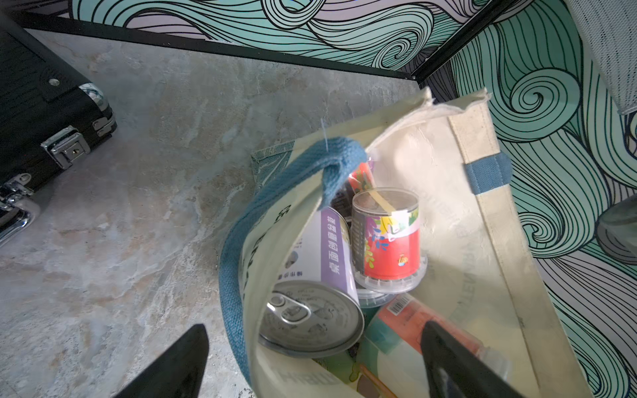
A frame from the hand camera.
- Depth estimate for the spot at 321,259, please. Answer in a sentence.
- It's about 0.142 m away.
- Give me the depth of the spot at 86,106. Answer in a sentence.
- Its depth is about 0.191 m.
- Tell me the distance from the camera to the spot at 479,384. Tell me briefly.
- 0.063 m, roughly.
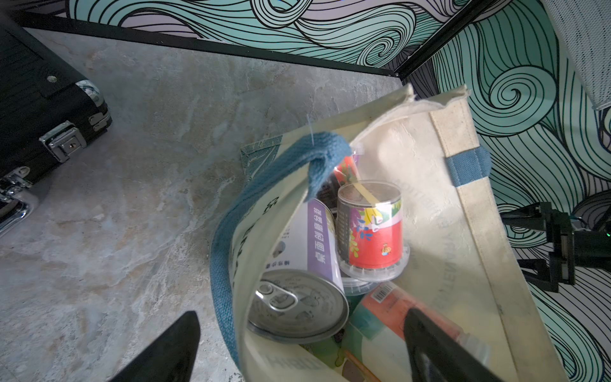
- Depth estimate for the spot at 115,260, please. Answer in a sentence.
- It's about 0.219 m away.
- Give me the depth of the spot at 369,208. Answer in a sentence.
- Its depth is about 0.174 m.
- Tell me the distance from the camera to the spot at 507,20. Tell me briefly.
- 0.488 m, roughly.
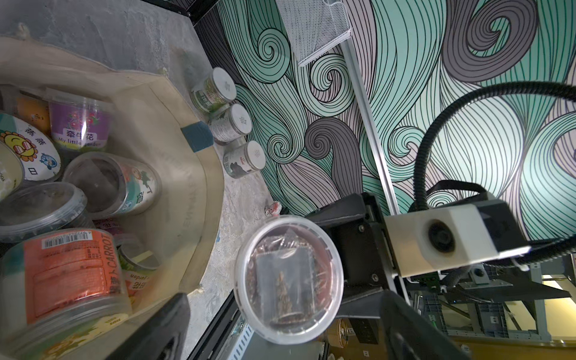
- Depth estimate for the spot at 107,41, please. Answer in a sentence.
- It's about 0.415 m away.
- Give me the depth of the spot at 169,198. Answer in a sentence.
- Its depth is about 0.333 m.
- Tell me the distance from the camera to the spot at 267,315. Tell me briefly.
- 0.118 m, roughly.
